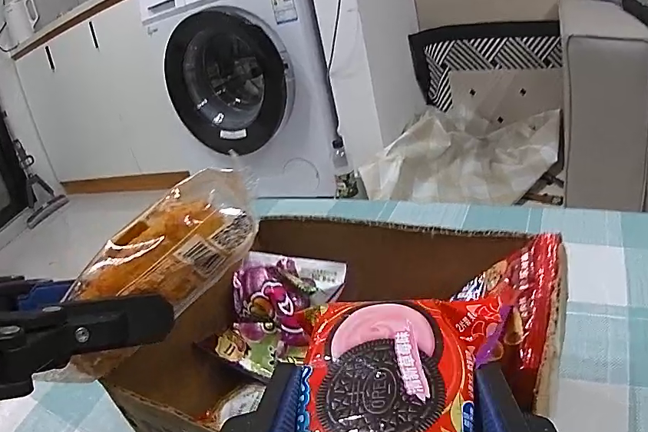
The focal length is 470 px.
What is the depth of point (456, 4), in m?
1.515
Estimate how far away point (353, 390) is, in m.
0.103
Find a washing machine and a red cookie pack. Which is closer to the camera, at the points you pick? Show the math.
Washing machine: pixel (230, 25), depth ≈ 117.7 cm
Red cookie pack: pixel (388, 428), depth ≈ 9.5 cm
Depths: 9.5 < 117.7
Closer: red cookie pack
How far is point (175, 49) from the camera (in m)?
1.281
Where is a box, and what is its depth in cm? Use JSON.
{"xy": [170, 383], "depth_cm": 23.1}
